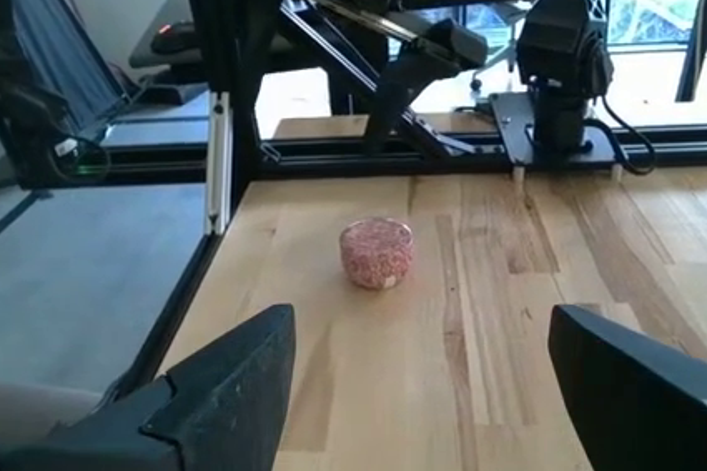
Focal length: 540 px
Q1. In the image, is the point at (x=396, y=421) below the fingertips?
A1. Yes.

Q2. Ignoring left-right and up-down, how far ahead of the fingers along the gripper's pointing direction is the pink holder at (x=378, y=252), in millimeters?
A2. Roughly 311 mm ahead of the tips.

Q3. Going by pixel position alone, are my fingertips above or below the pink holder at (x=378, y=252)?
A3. In the image, the fingertips are below the pink holder at (x=378, y=252).

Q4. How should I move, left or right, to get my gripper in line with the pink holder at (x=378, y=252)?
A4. Looks like left.

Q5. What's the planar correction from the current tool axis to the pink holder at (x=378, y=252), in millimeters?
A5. It's 14 mm to the left and 115 mm down.

